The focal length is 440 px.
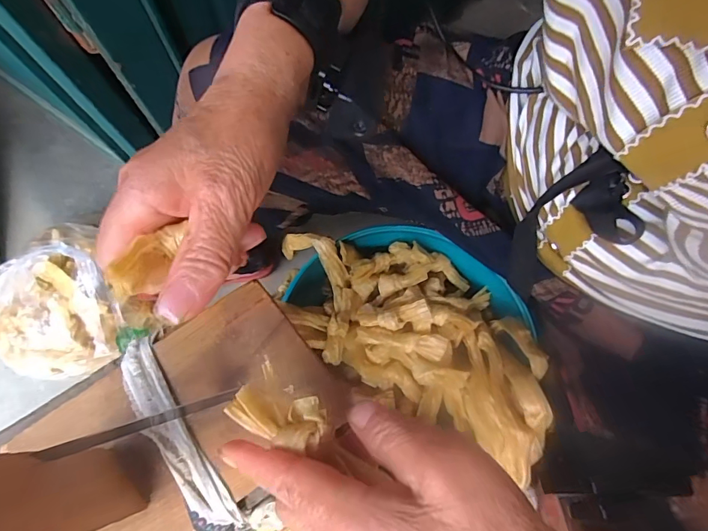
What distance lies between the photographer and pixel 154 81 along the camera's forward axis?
430 millimetres

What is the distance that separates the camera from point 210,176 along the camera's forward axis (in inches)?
7.31

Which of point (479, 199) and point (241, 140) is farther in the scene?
point (479, 199)

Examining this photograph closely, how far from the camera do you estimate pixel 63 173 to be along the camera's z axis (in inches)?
29.42

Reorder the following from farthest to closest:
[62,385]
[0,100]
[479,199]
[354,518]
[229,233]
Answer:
[0,100], [62,385], [479,199], [229,233], [354,518]

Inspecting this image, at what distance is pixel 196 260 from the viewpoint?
18.3 centimetres

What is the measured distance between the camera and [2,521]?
0.471ft

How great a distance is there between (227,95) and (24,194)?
28.67 inches

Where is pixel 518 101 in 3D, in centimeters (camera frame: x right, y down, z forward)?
(13.9, -13.8, 37.2)

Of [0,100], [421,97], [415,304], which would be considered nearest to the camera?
[421,97]

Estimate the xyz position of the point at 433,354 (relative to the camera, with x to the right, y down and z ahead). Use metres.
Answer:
(0.084, 0.095, 0.470)

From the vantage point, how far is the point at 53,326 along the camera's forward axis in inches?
24.84

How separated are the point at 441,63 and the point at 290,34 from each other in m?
0.185

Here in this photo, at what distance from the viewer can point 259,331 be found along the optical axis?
0.264 metres

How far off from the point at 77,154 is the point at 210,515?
75.0cm

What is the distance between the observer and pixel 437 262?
50.0 centimetres

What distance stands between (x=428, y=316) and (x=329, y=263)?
0.390 ft

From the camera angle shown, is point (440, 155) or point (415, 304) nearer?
point (440, 155)

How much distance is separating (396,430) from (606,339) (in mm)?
263

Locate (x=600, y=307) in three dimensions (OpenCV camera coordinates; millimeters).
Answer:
(202, 34, 362)

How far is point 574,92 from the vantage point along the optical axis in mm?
276

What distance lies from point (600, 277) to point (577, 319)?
0.143ft

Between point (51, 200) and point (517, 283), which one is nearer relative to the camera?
point (517, 283)
